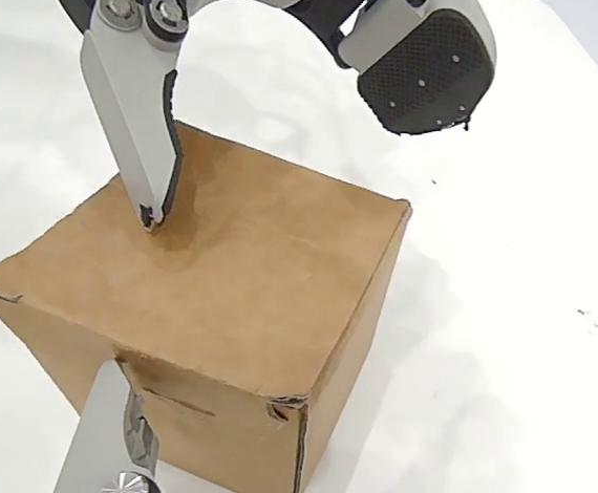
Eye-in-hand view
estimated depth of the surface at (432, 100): 20.3 centimeters.
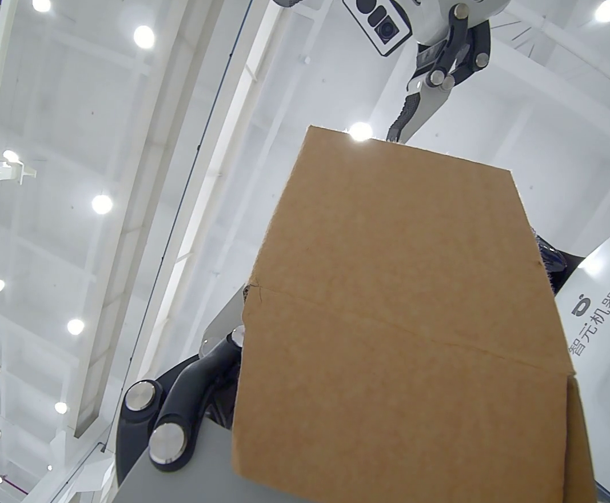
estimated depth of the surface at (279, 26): 260.2 centimeters.
